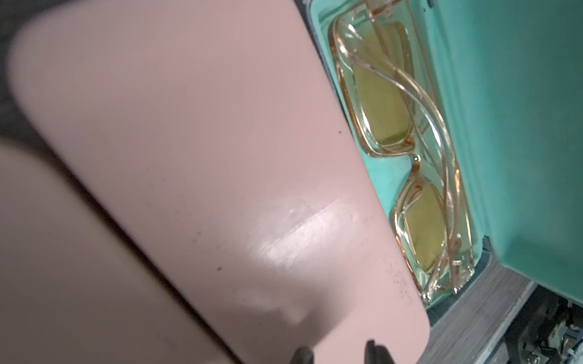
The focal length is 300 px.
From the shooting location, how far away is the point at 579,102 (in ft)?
0.310

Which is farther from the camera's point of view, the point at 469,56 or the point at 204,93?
the point at 469,56

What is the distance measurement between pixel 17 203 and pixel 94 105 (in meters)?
0.022

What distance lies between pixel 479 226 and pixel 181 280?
0.521 ft

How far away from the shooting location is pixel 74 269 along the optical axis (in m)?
0.070

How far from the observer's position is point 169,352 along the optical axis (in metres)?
0.080

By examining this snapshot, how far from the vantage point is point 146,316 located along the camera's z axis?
0.077 m

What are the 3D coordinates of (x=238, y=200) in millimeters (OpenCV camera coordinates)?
(-13, 5, 83)

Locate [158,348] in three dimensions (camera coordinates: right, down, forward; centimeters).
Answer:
(-3.3, 3.9, 7.9)

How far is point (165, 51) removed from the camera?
7.3cm

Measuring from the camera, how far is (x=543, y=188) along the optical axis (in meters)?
0.122

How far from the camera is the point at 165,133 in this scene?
7.4 cm

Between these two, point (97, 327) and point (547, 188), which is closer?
point (97, 327)

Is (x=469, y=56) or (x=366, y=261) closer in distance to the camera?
(x=366, y=261)

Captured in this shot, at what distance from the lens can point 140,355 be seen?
0.254 ft

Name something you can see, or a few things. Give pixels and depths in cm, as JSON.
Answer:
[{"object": "pink case", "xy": [201, 124], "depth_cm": 7.7}]

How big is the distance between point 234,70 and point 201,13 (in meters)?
0.013

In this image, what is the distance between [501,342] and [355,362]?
0.194 metres
